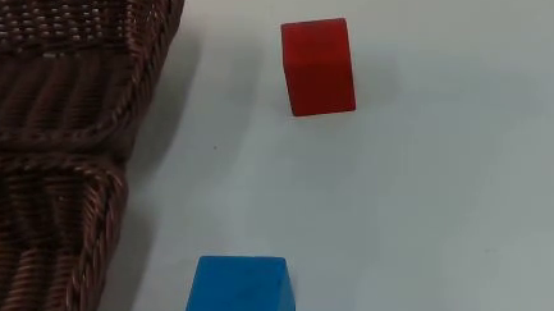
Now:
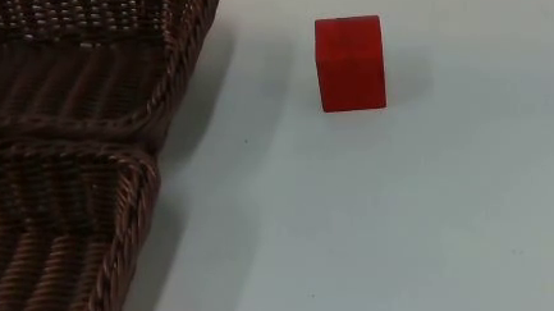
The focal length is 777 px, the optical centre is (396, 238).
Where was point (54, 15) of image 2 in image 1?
[16, 26]
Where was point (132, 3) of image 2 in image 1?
[95, 11]
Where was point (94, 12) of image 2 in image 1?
[56, 21]
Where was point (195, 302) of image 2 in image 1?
out of view
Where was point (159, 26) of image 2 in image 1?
[123, 34]
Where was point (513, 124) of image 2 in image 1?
[483, 123]
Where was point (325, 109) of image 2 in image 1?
[294, 113]
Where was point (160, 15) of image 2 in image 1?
[124, 23]
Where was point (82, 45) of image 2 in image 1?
[45, 55]
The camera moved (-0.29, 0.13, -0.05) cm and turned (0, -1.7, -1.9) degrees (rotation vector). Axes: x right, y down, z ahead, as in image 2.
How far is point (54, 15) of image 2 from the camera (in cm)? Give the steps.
Match in image 1: (16, 26)
Lens distortion: small
Without the rotation = (16, 26) rotated by (0, 1.7, 1.9) degrees = (51, 17)
Shift in x = 51 − 54 = -3 px, too small to triangulate
Depth ≈ 62.0 cm
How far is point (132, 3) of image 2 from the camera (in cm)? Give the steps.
Match in image 1: (95, 11)
Lens distortion: small
Without the rotation = (95, 11) rotated by (0, 1.7, 1.9) degrees = (129, 4)
Shift in x = 129 − 132 = -3 px, too small to triangulate
Depth ≈ 61.0 cm
